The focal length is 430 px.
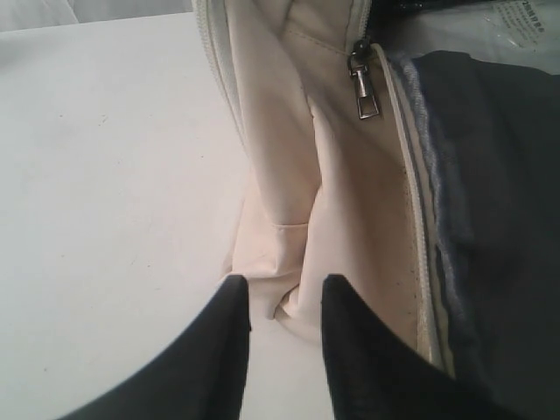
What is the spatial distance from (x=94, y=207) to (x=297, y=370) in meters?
0.224

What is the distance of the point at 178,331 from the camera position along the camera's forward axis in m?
0.263

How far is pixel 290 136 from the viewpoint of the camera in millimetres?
189

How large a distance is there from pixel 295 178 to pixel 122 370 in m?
0.156

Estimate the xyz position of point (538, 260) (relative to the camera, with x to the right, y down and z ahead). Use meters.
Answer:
(0.115, 0.031, 0.193)

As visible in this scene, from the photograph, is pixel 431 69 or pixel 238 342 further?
pixel 431 69

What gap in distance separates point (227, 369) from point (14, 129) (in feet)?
1.627

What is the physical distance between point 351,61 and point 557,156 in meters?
0.113

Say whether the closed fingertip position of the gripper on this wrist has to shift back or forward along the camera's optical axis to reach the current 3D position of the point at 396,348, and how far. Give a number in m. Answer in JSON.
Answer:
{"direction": "back", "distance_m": 0.039}

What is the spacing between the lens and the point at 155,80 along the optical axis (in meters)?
0.532

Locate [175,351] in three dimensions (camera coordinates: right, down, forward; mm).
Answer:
(-19, 29, 79)

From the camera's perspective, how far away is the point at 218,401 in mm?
72

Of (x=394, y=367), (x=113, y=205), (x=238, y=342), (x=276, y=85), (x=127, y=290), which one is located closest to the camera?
(x=394, y=367)

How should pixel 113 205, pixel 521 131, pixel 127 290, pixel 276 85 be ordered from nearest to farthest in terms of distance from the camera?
pixel 276 85
pixel 521 131
pixel 127 290
pixel 113 205

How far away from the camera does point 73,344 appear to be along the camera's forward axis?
266mm

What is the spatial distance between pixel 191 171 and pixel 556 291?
0.928 ft

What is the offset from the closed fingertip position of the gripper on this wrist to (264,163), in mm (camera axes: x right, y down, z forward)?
(-8, -44, 68)

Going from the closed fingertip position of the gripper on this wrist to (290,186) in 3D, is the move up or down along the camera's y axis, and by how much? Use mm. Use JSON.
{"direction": "up", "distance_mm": 33}

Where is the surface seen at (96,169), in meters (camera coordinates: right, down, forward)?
(-0.169, -0.019, 0.402)

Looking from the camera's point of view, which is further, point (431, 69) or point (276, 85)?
point (431, 69)

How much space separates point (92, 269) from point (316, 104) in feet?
0.706

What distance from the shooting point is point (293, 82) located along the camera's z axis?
0.608ft

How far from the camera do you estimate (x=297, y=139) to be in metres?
0.190

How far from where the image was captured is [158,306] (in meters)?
0.279

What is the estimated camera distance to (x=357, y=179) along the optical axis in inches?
8.00

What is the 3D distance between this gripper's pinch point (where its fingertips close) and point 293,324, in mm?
130

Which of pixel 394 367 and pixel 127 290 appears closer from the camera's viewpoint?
pixel 394 367
